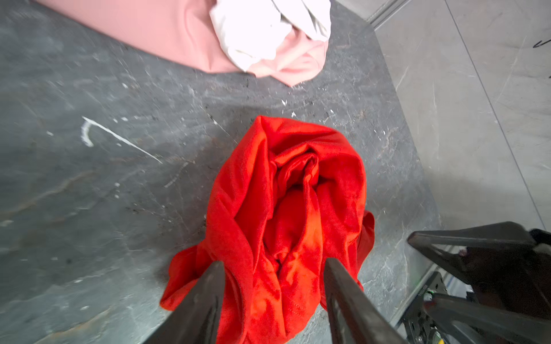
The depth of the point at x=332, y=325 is 0.08 meters.
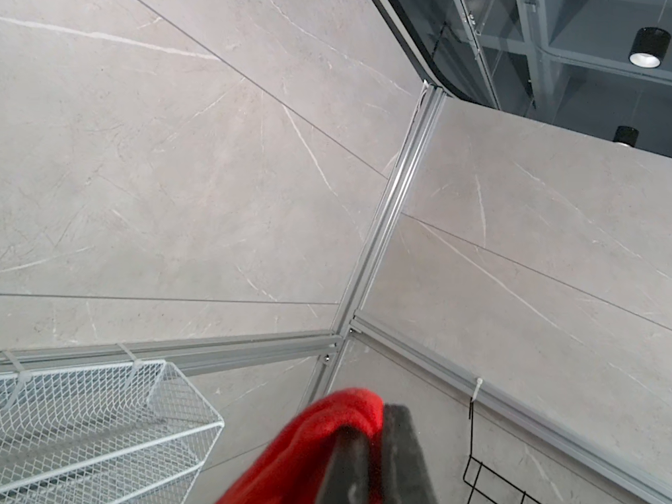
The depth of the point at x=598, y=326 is 0.71 meters.
